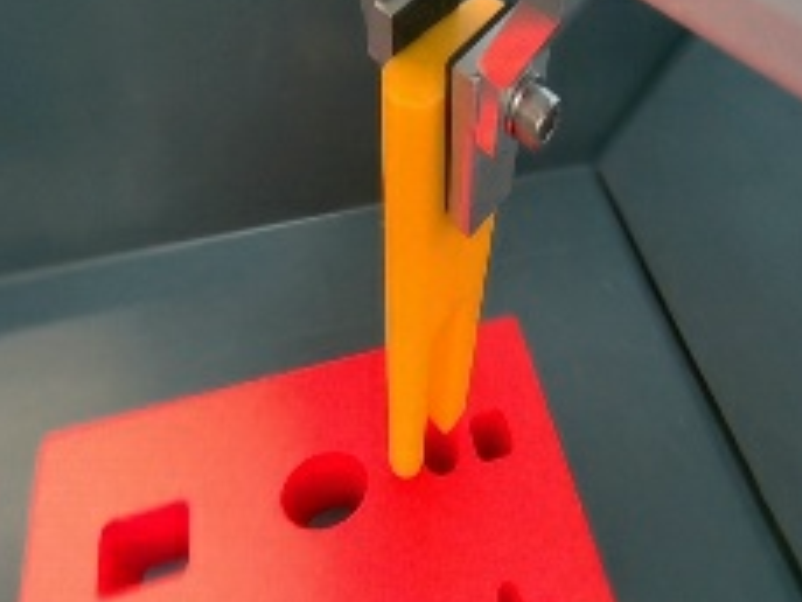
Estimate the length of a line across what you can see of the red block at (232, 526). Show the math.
Actual size ≈ 23.3 cm
Endpoints: (33, 526), (586, 526)
Apparent size = 586 - 33 = 553 px
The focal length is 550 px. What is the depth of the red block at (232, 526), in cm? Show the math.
Distance = focal length × actual size / apparent size = 550 × 23.3 / 553 = 23.2 cm
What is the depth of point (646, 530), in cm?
28.9
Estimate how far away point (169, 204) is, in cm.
34.8
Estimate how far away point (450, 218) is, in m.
0.149
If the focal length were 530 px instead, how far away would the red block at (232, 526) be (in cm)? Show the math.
Distance = focal length × actual size / apparent size = 530 × 23.3 / 553 = 22.3 cm
